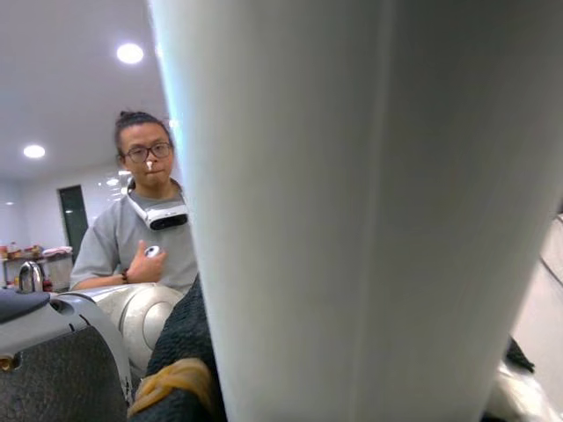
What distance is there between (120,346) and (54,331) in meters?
0.050

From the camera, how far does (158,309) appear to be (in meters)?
0.234

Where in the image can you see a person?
[144,229]

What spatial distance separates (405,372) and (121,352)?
19.1 cm

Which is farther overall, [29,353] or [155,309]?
[155,309]

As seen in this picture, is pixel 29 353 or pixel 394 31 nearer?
pixel 394 31

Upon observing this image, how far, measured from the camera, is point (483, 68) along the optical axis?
0.120ft

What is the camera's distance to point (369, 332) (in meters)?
0.049

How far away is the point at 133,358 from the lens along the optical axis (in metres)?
0.212

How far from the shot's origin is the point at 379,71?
3.7 centimetres

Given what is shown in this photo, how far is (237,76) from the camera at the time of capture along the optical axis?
41 millimetres

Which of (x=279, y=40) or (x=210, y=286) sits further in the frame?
(x=210, y=286)

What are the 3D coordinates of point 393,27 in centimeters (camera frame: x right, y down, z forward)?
(1.1, -1.8, 3.5)

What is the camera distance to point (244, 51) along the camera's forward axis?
0.131 ft

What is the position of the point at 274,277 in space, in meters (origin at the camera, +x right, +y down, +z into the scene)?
(-0.001, 0.010, 0.049)

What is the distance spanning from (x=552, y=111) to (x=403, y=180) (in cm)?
1.8

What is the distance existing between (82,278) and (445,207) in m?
1.064

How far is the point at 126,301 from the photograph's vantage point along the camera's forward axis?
0.228m
